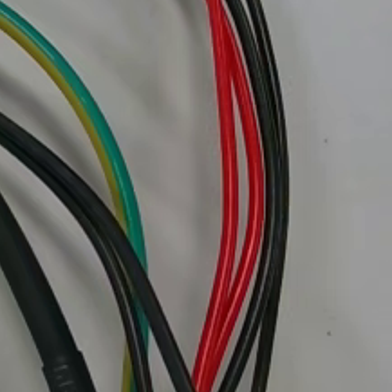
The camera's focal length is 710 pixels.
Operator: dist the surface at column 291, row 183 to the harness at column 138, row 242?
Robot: approx. 3.2 centimeters
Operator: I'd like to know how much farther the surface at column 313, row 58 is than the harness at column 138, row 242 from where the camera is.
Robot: approx. 2.4 centimeters
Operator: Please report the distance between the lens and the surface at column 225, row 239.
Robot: approx. 12.0 centimeters
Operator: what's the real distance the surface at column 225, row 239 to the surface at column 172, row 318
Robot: approx. 1.6 centimeters
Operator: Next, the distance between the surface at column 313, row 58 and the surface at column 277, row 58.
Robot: approx. 0.7 centimeters
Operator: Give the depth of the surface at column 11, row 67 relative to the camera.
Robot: approx. 11.9 centimeters
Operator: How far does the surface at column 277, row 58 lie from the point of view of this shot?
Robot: approx. 13.3 centimeters
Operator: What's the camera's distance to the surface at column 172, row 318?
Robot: approx. 11.6 centimeters
